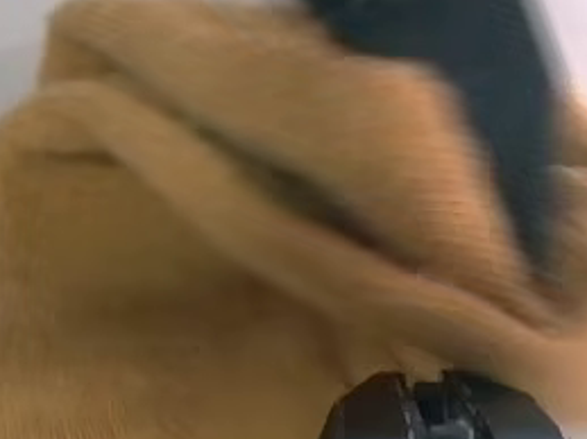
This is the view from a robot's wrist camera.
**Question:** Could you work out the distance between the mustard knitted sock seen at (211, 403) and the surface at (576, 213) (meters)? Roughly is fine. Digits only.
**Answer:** 0.05

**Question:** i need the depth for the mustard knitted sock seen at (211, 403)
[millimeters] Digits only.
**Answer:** 109

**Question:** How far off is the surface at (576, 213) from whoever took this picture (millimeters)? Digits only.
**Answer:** 113

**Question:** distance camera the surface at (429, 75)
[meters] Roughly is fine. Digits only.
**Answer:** 0.10

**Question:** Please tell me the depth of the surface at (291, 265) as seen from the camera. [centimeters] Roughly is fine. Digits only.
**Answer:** 10

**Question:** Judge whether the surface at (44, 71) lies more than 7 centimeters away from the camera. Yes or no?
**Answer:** Yes

